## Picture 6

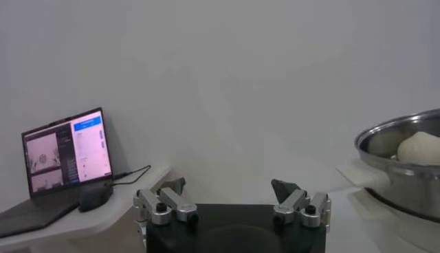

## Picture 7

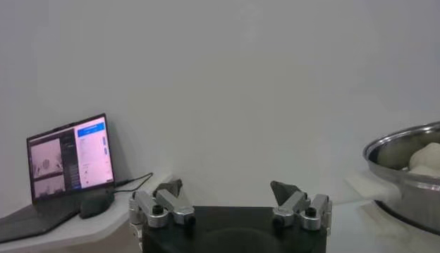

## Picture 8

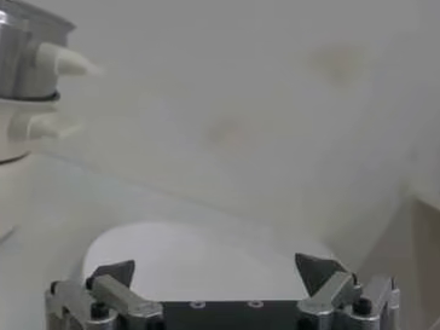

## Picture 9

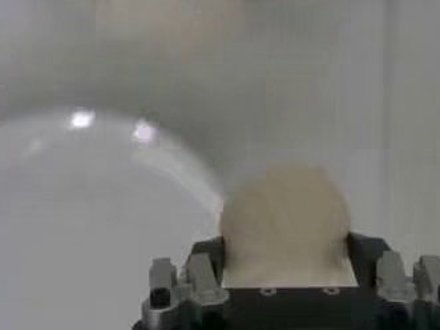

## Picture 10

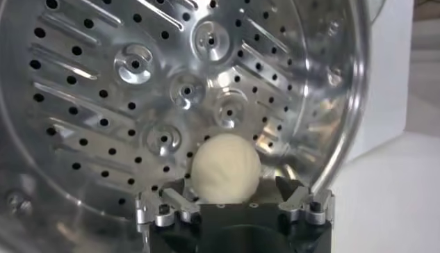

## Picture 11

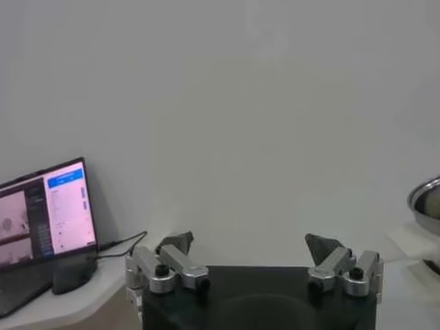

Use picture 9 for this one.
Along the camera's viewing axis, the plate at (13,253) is 0.41 m out.
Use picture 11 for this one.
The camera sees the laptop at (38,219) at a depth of 0.81 m.
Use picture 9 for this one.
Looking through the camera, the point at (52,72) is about 0.42 m away.
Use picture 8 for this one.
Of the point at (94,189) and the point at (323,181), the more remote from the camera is the point at (323,181).
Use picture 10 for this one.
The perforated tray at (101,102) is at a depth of 0.20 m.
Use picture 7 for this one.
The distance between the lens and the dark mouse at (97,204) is 0.55 m.
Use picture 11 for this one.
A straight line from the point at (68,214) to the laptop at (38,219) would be 0.10 m long.
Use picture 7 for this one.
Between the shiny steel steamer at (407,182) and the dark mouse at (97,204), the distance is 0.60 m.
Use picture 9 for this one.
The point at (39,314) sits 0.42 m from the camera.
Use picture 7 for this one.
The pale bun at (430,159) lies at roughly 0.40 m from the camera.
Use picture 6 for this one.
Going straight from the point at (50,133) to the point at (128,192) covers 0.45 m.
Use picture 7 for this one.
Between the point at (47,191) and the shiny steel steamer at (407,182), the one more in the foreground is the shiny steel steamer at (407,182).
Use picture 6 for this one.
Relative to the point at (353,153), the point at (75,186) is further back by 0.10 m.
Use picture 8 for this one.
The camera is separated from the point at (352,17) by 0.70 m.
